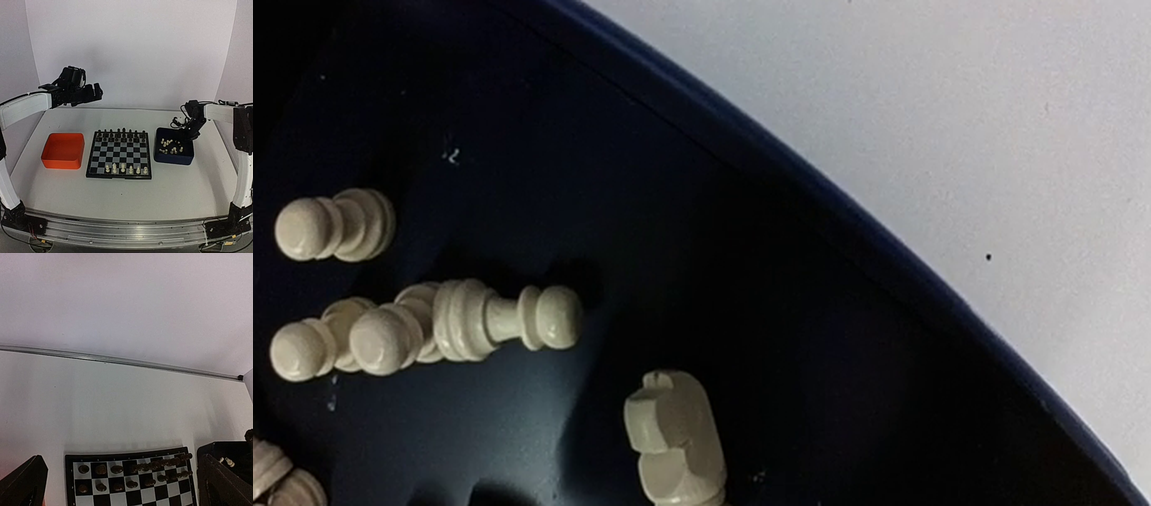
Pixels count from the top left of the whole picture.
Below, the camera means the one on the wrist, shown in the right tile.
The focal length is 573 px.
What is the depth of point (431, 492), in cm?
12.2
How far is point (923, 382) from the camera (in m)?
0.110
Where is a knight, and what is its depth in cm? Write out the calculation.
Position in the image: (684, 469)
Edge pixels: (639, 480), (724, 456)
Size in pixels = √((724 - 639)² + (480 - 456)²) = 88 px
True size ≈ 1.7 cm
Depth = focal length · true size / size in pixels = 573 · 1.7 / 88 = 11.1 cm
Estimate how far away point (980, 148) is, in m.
0.103
